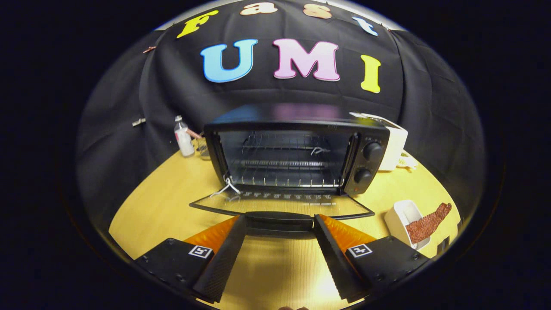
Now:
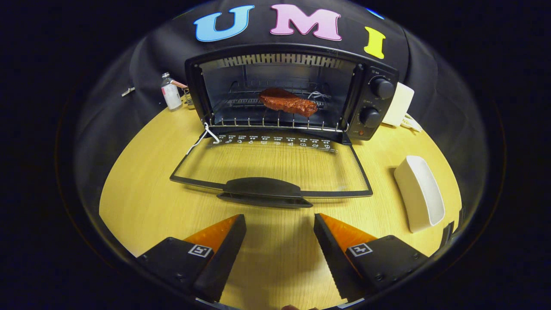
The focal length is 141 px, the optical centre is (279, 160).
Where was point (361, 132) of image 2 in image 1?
[356, 189]
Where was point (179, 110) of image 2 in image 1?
[192, 158]
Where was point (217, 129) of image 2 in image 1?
[236, 186]
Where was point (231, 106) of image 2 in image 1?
[244, 166]
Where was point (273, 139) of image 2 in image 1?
[283, 196]
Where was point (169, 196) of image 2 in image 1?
hidden
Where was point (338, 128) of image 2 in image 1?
[336, 183]
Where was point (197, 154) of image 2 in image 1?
[217, 208]
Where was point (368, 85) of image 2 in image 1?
[361, 152]
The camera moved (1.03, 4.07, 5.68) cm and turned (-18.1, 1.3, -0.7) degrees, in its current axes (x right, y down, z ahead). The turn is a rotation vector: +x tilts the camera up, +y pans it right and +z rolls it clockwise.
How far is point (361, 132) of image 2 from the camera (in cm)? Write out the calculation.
Same point in image 1: (356, 189)
Lens distortion: too large to triangulate
Depth by eye ~ 20.9 cm
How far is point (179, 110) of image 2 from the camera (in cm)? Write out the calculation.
Same point in image 1: (192, 158)
Lens distortion: too large to triangulate
Depth by eye ~ 37.1 cm
